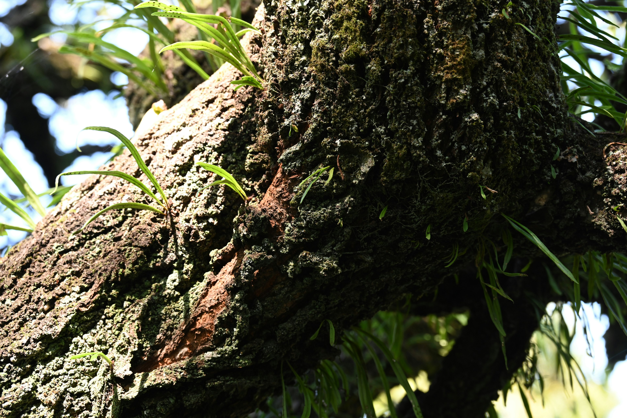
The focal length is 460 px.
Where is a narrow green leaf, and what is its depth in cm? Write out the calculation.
Position in the image: (115, 175)
Endpoints: (56, 176), (164, 205)
Size in the image = √((164 - 56)² + (205 - 176)²) = 112 px
True size ≈ 12.6 cm
Distance from the camera = focal length · true size / size in the image = 460 · 12.6 / 112 = 51.8 cm
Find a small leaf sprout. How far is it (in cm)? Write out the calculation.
Position in the image: (125, 177)
Endpoints: (83, 130), (167, 210)
Size in the image = √((167 - 83)² + (210 - 130)²) = 116 px
True size ≈ 13.1 cm
Distance from the camera = focal length · true size / size in the image = 460 · 13.1 / 116 = 51.9 cm
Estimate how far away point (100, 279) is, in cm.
52.6
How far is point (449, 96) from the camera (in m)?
0.445
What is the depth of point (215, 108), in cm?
56.2
